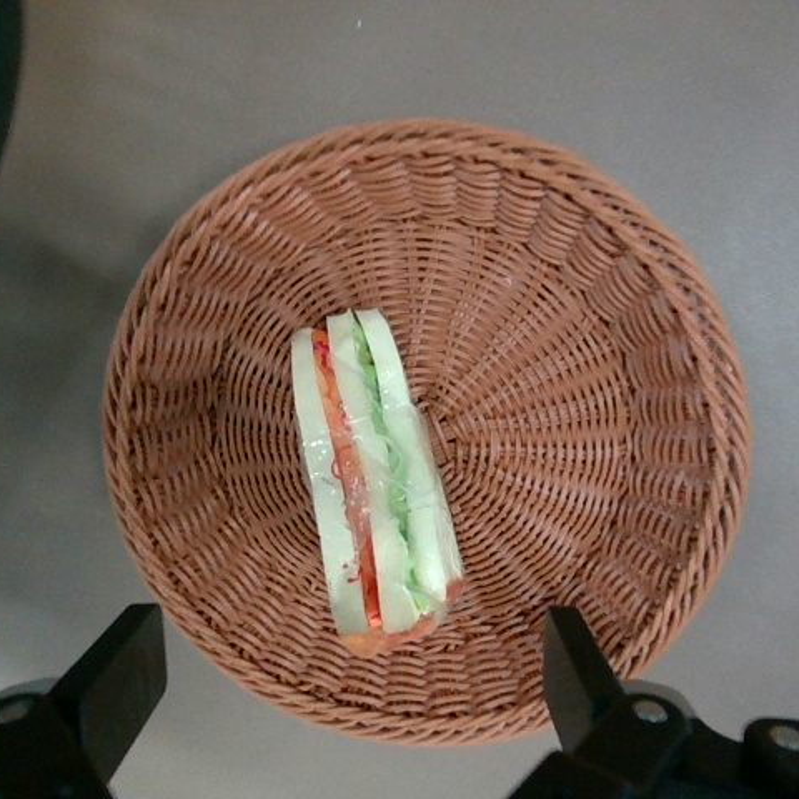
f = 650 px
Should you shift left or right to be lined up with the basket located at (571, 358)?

right

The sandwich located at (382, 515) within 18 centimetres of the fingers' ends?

yep

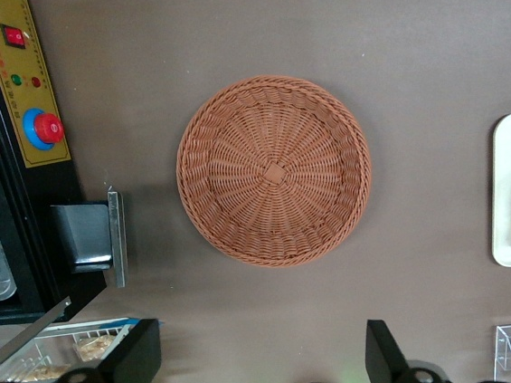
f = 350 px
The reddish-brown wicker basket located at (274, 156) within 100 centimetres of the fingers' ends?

yep

